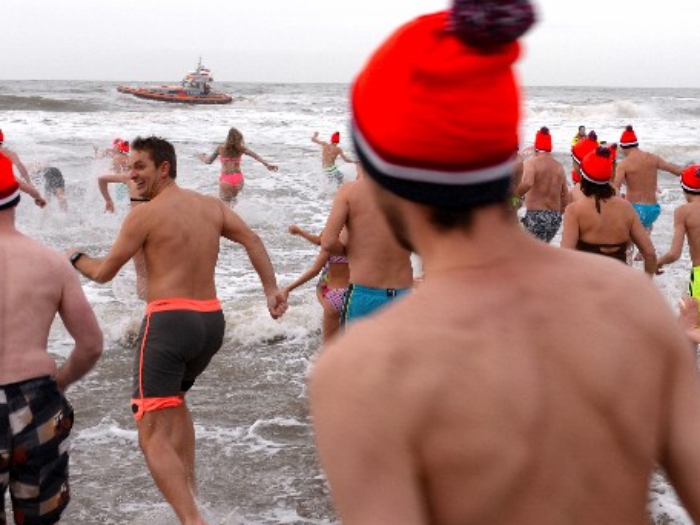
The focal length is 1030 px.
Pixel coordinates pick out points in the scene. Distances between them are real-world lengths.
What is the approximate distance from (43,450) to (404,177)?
10.8 ft

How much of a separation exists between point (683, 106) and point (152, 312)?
5105cm

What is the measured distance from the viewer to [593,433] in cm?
143

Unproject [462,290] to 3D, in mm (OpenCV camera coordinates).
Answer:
(159, 39, 1441)

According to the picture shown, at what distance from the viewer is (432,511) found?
138 centimetres

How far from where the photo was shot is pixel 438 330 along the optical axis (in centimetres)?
139

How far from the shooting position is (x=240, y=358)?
30.0 feet

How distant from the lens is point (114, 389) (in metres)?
8.33

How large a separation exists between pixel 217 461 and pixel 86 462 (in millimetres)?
795

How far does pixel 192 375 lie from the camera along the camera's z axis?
5759 mm

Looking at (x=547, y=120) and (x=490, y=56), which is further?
(x=547, y=120)

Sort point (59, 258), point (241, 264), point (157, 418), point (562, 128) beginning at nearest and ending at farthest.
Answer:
point (59, 258), point (157, 418), point (241, 264), point (562, 128)

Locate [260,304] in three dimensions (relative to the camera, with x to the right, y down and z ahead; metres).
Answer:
(-0.90, 0.42, 10.87)

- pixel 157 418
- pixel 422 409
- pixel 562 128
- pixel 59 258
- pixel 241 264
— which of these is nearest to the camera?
pixel 422 409

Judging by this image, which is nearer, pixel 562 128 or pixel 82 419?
pixel 82 419

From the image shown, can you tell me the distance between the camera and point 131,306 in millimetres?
11201

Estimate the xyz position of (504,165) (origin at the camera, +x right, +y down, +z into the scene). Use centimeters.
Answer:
(22, -14, 143)

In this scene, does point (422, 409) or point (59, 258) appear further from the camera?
point (59, 258)

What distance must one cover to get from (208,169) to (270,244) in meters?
10.3

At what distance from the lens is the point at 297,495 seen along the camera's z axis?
20.5 ft

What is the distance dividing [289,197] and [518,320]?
20415mm

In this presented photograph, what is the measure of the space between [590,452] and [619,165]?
31.6 feet

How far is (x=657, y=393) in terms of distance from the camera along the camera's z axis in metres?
1.50
